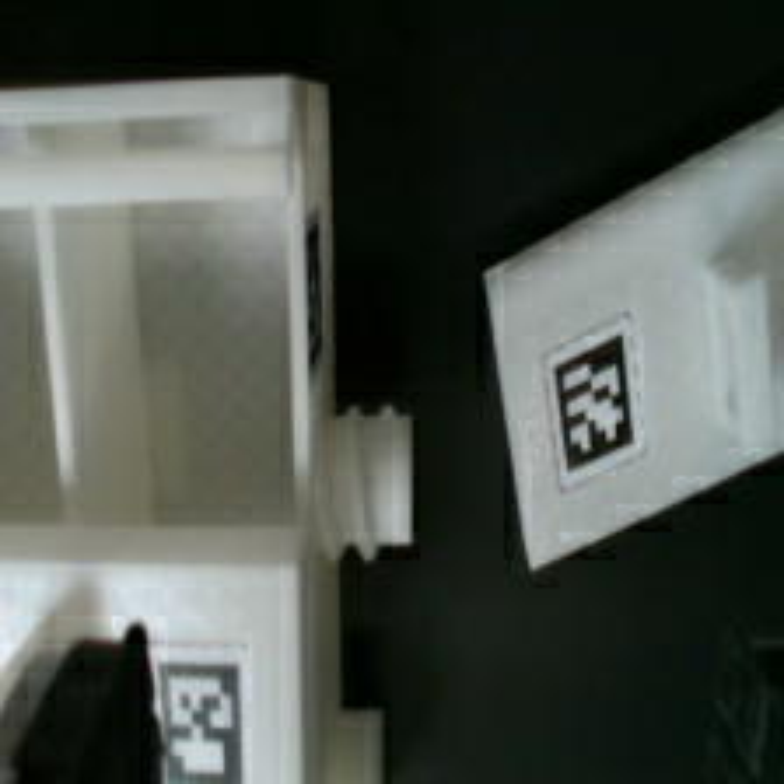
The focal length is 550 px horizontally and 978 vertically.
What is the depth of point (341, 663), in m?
0.195
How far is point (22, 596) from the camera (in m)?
0.132
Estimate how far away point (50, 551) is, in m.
0.133
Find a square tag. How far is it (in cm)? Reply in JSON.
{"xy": [593, 383], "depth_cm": 16.7}
